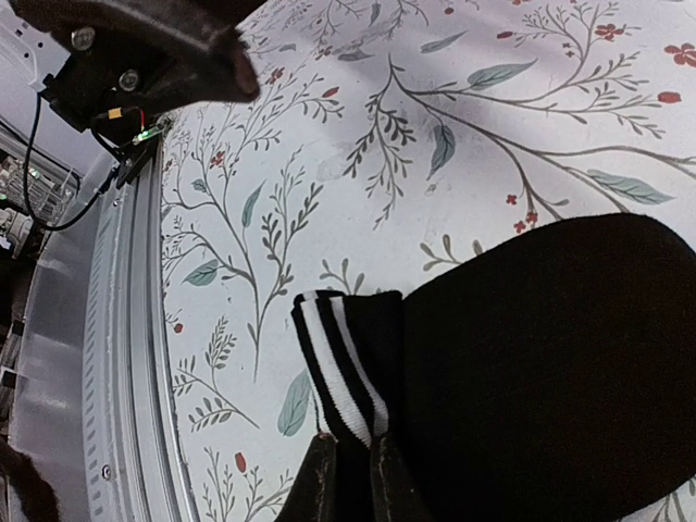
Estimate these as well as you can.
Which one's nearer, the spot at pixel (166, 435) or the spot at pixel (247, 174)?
spot at pixel (166, 435)
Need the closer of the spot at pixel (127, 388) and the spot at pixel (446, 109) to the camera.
spot at pixel (446, 109)
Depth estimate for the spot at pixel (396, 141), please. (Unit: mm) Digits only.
151
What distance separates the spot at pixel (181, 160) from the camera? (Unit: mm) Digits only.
284
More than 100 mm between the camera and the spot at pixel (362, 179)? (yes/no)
Yes
